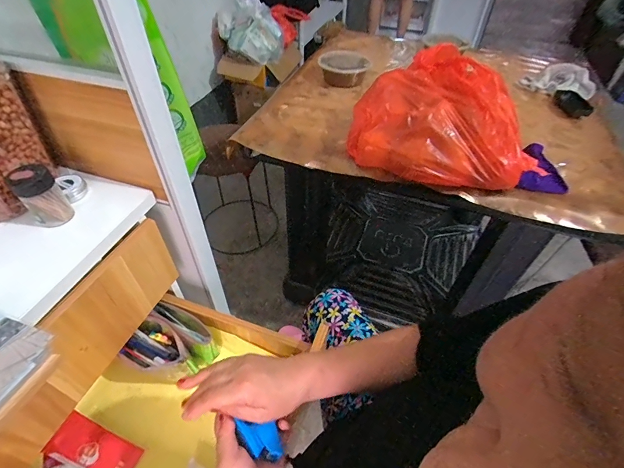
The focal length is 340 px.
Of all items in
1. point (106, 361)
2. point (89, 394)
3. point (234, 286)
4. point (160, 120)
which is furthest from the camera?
point (234, 286)

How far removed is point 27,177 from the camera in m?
0.457

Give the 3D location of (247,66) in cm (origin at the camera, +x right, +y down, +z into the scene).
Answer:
(-33.6, -86.7, 175.4)

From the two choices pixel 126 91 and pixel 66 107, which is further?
pixel 66 107

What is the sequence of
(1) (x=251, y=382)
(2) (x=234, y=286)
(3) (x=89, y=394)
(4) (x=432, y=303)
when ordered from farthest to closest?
(2) (x=234, y=286), (4) (x=432, y=303), (3) (x=89, y=394), (1) (x=251, y=382)

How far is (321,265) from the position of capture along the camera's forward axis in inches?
50.10

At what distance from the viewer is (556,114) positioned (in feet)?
2.920

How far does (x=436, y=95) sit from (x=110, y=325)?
0.683 m

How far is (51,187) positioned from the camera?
48.3 centimetres

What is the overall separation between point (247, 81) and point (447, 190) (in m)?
1.519

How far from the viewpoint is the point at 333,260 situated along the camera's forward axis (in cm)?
128.2

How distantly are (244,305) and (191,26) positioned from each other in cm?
133.7

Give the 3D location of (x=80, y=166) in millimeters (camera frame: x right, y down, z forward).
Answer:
(-404, -118, 592)

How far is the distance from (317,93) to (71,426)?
0.887 m

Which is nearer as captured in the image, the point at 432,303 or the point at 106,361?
the point at 106,361

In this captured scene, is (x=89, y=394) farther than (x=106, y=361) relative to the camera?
Yes

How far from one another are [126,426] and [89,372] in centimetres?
14.5

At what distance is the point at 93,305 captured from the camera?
48.4 centimetres

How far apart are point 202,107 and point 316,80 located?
108.9 cm

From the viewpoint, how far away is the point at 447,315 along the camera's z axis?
115.3 cm

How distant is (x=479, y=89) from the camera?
62.5 centimetres

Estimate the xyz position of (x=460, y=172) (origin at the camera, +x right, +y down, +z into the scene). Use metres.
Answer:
(0.267, -0.110, 0.607)

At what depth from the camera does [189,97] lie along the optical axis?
5.699 feet
